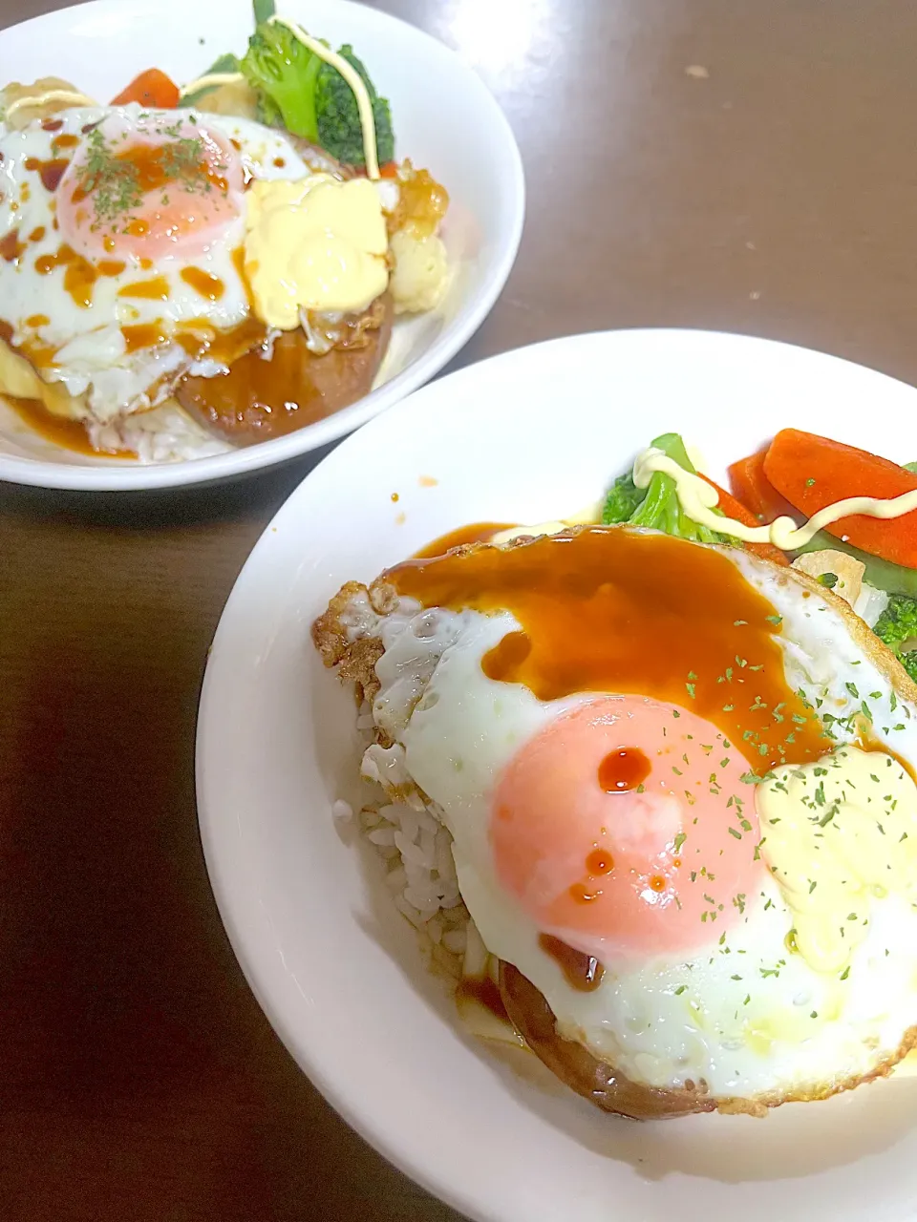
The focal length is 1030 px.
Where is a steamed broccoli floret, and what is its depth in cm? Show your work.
Pixel: (313, 95)
Edge pixels: (248, 44), (392, 158)
Span in the image = √((392 - 248)² + (158 - 44)²) = 184 px
True span ≈ 4.7 cm
Depth = focal length × true span / span in the image = 1030 × 4.7 / 184 = 26.3 cm
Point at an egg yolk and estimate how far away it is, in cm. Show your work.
Pixel: (628, 828)
Edge pixels: (498, 781), (759, 876)
Span in the image = √((759 - 498)² + (876 - 781)²) = 278 px
True span ≈ 4.2 cm
Depth = focal length × true span / span in the image = 1030 × 4.2 / 278 = 15.6 cm
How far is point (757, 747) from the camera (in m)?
0.17
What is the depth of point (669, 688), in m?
0.17
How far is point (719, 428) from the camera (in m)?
0.23
